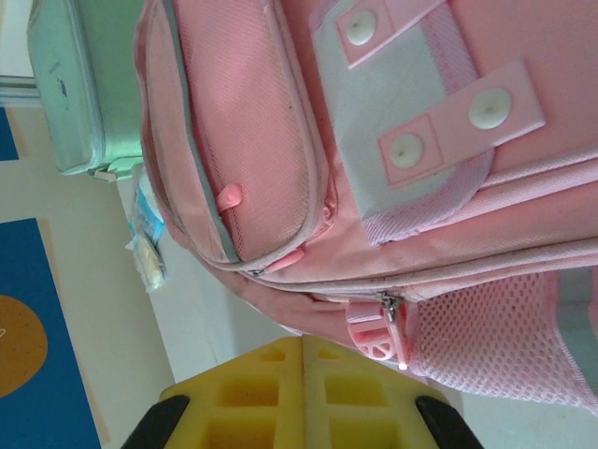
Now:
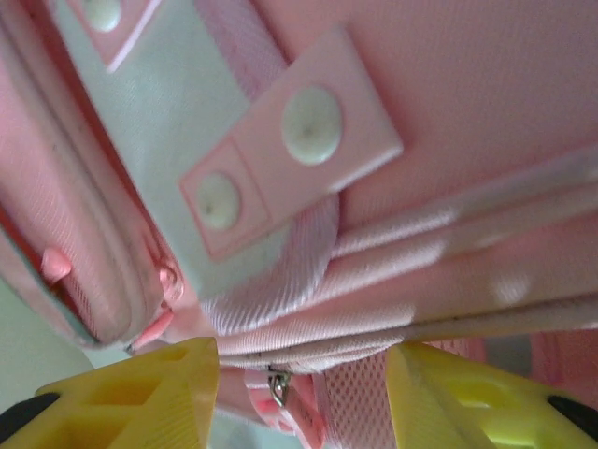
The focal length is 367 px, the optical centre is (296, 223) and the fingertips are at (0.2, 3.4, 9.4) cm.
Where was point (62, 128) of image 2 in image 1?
[300, 97]
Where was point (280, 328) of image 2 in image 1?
[417, 246]
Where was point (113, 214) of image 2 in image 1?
[316, 157]
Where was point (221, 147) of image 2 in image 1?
[419, 118]
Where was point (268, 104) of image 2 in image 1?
[460, 96]
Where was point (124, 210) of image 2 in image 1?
[321, 157]
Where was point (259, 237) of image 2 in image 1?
[429, 174]
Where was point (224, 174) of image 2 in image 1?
[415, 135]
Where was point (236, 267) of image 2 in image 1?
[406, 193]
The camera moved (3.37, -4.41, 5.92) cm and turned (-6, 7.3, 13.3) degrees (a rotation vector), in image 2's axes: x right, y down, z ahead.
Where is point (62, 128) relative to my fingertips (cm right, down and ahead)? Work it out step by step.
Match in image 1: (300, 97)
Lens distortion: small
Without the rotation = (300, 97) rotated by (6, -7.3, -13.3) degrees = (217, 59)
Disparity in x = 217 - 62 = 155 px
Pixels from centre = 217 - 296 = -79 px
Depth = (focal length * move right - pixels from centre * move ahead) / disparity = (367 * 3.37 - (-79) * 5.92) / 155 = (1236.79 - (-467.68)) / 155 = 1704.47 / 155 = 11.0 cm
Right of the camera = (x - centre x) * depth / focal length = (62 - 296) * 11.0 / 367 = -7.0 cm
Down from the camera = (y - centre y) * depth / focal length = (128 - 223) * 11.0 / 367 = -2.8 cm
From the fingertips = (right, down, depth) - fingertips = (-7.0, -2.8, 11.0) - (0.2, 3.4, 9.4) = (-7.2, -6.2, 1.6) cm
Would the fingertips close on that exact spot? no
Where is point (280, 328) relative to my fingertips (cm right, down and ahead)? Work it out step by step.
Match in image 1: (417, 246)
Lens distortion: small
Without the rotation = (417, 246) rotated by (6, -7.3, -13.3) degrees = (365, 185)
Disparity in y = 185 - 328 = -143 px
Pixels from centre = 185 - 223 = -38 px
Depth = (focal length * move down - pixels from centre * move ahead) / disparity = (367 * (-4.41) - (-38) * 5.92) / (-143) = (-1618.47 - (-224.96)) / (-143) = -1393.51 / (-143) = 9.7 cm
Right of the camera = (x - centre x) * depth / focal length = (280 - 296) * 9.7 / 367 = -0.4 cm
Down from the camera = (y - centre y) * depth / focal length = (328 - 223) * 9.7 / 367 = 2.8 cm
From the fingertips = (right, down, depth) - fingertips = (-0.4, 2.8, 9.7) - (0.2, 3.4, 9.4) = (-0.6, -0.6, 0.3) cm
Would the fingertips close on that exact spot? maybe
